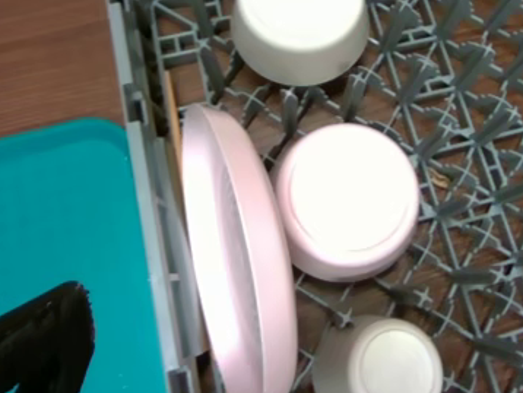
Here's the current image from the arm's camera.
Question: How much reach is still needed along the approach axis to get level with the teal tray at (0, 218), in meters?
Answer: 0.257 meters

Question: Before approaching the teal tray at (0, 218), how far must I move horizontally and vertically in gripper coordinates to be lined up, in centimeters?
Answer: Left 26.7 centimeters; down 15.6 centimeters

